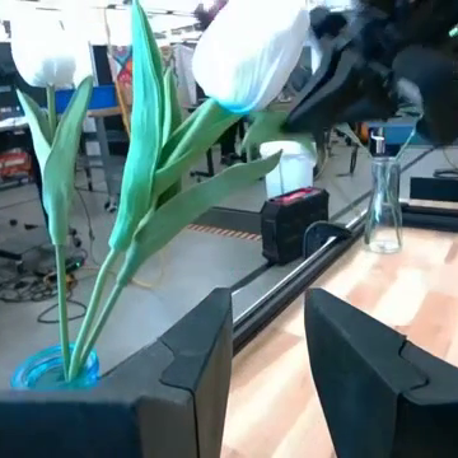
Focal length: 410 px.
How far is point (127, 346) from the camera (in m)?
1.912
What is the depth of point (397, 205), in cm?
63.7
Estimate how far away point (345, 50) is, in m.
0.312
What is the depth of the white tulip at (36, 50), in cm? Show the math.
True span ≈ 3.5 cm
Opposite edges: (12, 50), (73, 50)
Span in the image = 73 − 12 = 61 px
Depth = focal length × true span / span in the image = 410 × 3.5 / 61 = 23.5 cm
